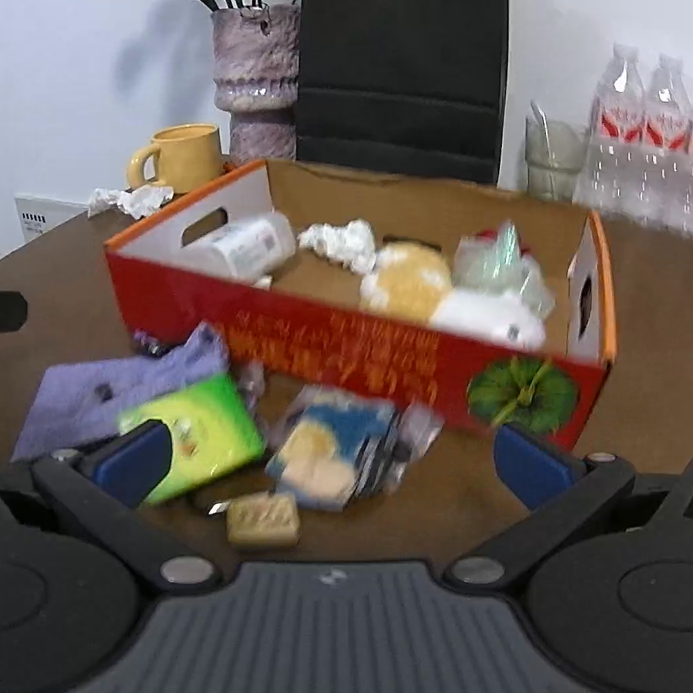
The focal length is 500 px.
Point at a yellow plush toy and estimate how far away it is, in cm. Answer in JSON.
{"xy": [409, 282], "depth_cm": 30.2}
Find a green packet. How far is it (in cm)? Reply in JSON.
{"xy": [213, 430], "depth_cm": 24.1}
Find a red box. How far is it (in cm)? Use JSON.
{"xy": [305, 327], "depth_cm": 27.8}
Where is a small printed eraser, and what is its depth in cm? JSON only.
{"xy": [261, 520], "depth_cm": 21.4}
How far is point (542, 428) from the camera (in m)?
0.24
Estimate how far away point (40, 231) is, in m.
1.19
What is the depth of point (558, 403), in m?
0.23
